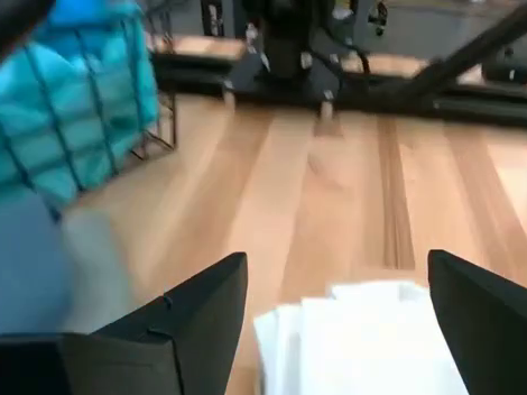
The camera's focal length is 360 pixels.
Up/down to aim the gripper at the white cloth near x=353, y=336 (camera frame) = down
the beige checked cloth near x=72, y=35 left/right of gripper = Not in frame.
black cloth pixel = No black cloth in view.
